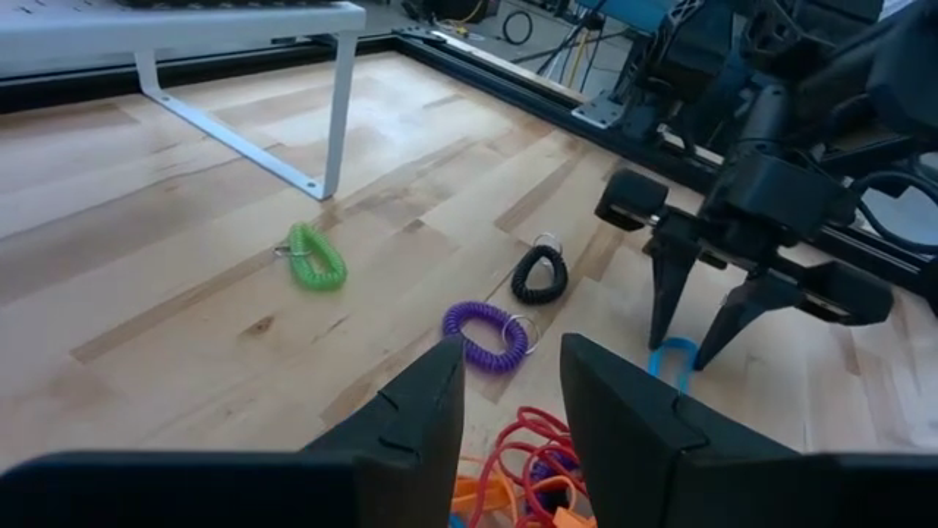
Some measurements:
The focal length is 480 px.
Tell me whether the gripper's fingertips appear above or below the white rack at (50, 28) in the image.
below

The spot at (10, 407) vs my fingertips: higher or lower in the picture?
lower

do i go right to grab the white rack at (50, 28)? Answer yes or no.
no

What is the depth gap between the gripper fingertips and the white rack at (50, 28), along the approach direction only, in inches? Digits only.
3.4

